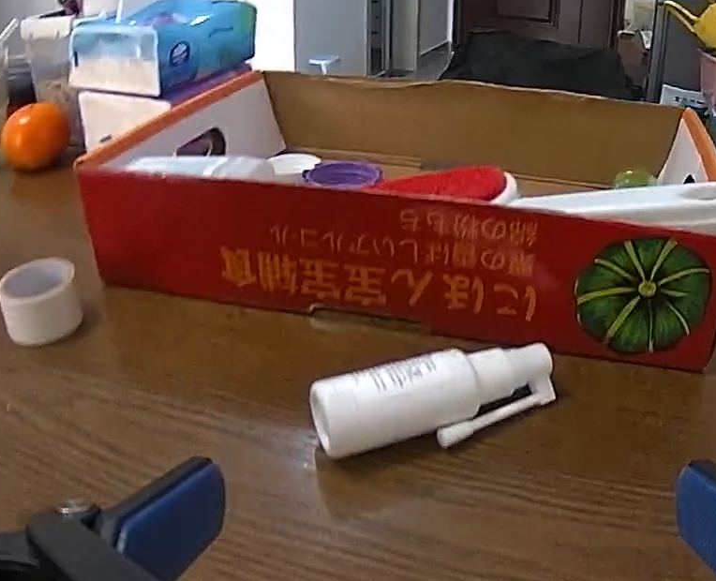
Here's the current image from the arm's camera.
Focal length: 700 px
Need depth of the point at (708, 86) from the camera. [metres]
2.395 m.
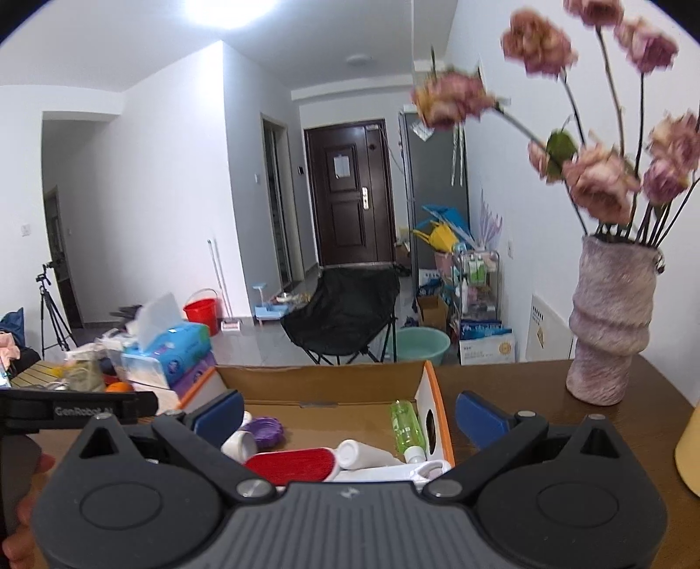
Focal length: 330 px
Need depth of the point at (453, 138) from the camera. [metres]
2.453 m.
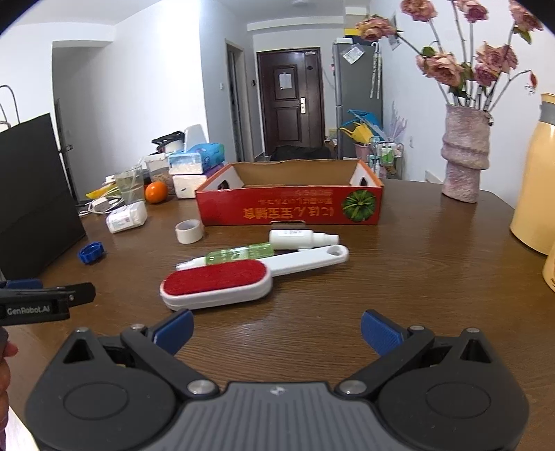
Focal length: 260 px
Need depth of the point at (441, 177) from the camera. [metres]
1.166 m.
